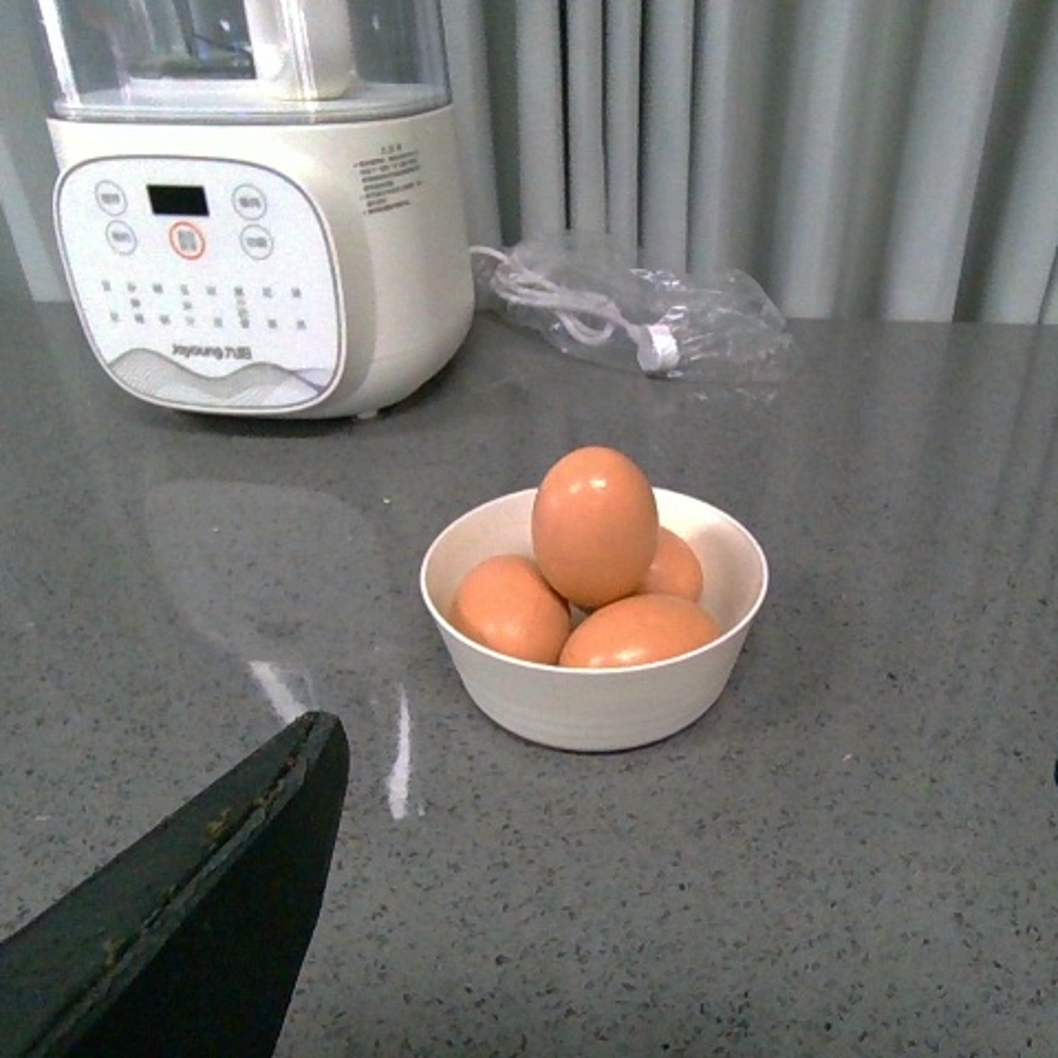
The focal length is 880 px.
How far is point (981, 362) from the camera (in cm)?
62.0
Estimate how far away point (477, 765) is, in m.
0.28
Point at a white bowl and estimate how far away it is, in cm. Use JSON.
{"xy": [596, 710], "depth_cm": 26.7}
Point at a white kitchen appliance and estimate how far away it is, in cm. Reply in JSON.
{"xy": [263, 221], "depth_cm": 42.3}
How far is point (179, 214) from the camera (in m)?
0.42
